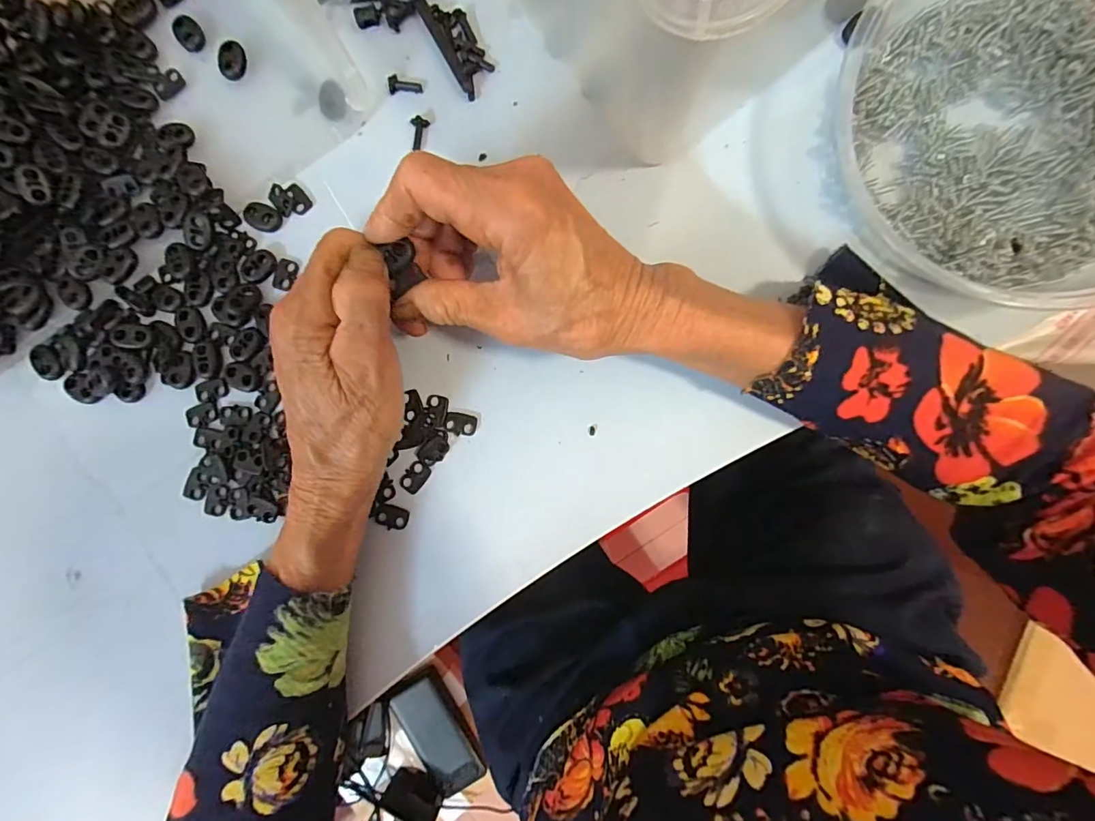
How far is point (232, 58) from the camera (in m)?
0.28
